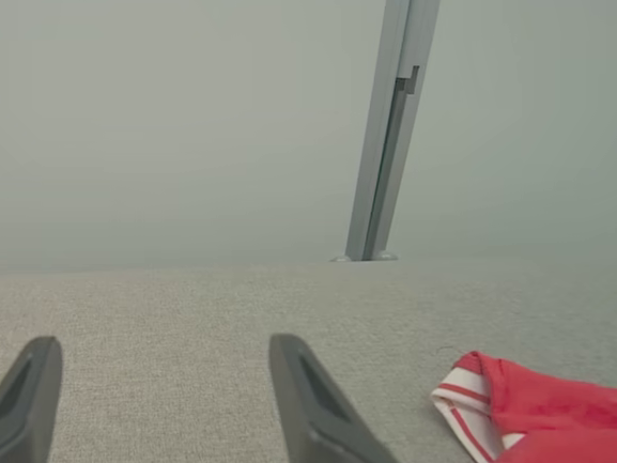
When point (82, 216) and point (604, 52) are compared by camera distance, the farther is point (604, 52).
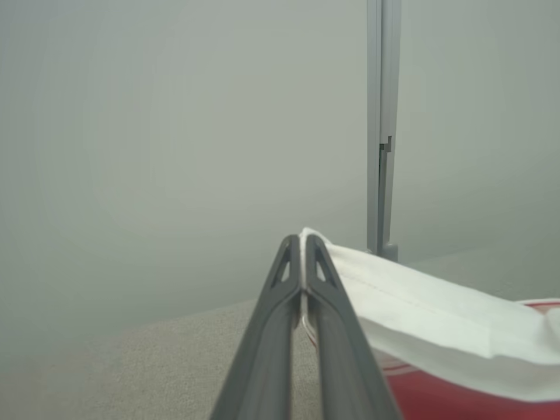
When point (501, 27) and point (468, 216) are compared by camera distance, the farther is point (468, 216).
